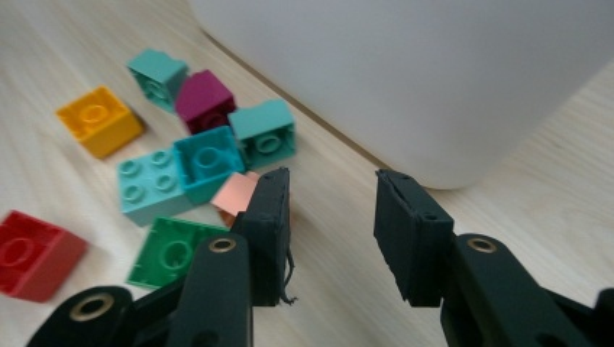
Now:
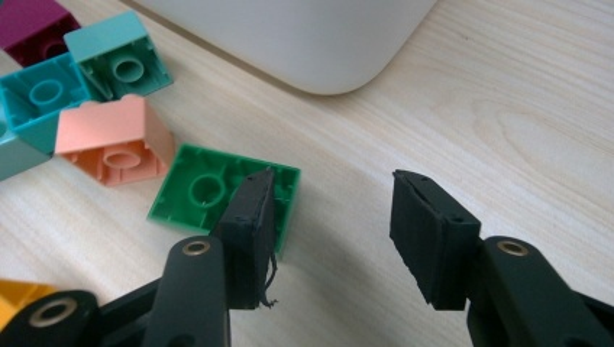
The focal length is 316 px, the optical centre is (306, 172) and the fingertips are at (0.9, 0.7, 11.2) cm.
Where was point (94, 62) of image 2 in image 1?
[248, 138]
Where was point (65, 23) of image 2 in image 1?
[227, 102]
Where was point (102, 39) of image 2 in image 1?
[259, 122]
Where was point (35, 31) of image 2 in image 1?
[207, 108]
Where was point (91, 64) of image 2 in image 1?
[248, 140]
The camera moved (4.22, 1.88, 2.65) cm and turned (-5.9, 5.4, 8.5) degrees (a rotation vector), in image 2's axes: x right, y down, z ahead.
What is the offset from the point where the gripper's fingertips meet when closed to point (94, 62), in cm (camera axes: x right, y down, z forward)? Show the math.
Same point in image 1: (248, 138)
Lens distortion: small
Without the rotation = (248, 138) rotated by (5.9, -5.4, -8.5) degrees = (208, 115)
Parallax in x = 208 - 94 = 114 px
Pixels from centre = 208 - 306 = -98 px
Depth = (focal length * move right - pixels from centre * move ahead) / parallax = (316 * 4.22 - (-98) * 2.65) / 114 = (1333.52 - (-259.7)) / 114 = 1593.22 / 114 = 14.0 cm
Right of the camera = (x - centre x) * depth / focal length = (94 - 306) * 14.0 / 316 = -9.4 cm
Down from the camera = (y - centre y) * depth / focal length = (62 - 172) * 14.0 / 316 = -4.9 cm
From the fingertips = (right, down, depth) - fingertips = (-9.4, -4.9, 14.0) - (0.9, 0.7, 11.2) = (-10.3, -5.6, 2.8) cm
Between the fingers? no
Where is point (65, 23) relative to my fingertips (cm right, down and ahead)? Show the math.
Same point in image 1: (227, 102)
Lens distortion: small
Without the rotation = (227, 102) rotated by (5.9, -5.4, -8.5) degrees = (179, 80)
Parallax in x = 179 - 65 = 114 px
Pixels from centre = 179 - 306 = -127 px
Depth = (focal length * move right - pixels from centre * move ahead) / parallax = (316 * 4.22 - (-127) * 2.65) / 114 = (1333.52 - (-336.55)) / 114 = 1670.07 / 114 = 14.6 cm
Right of the camera = (x - centre x) * depth / focal length = (65 - 306) * 14.6 / 316 = -11.1 cm
Down from the camera = (y - centre y) * depth / focal length = (23 - 172) * 14.6 / 316 = -6.9 cm
From the fingertips = (right, down, depth) - fingertips = (-11.1, -6.9, 14.6) - (0.9, 0.7, 11.2) = (-12.0, -7.6, 3.4) cm
Between the fingers? no
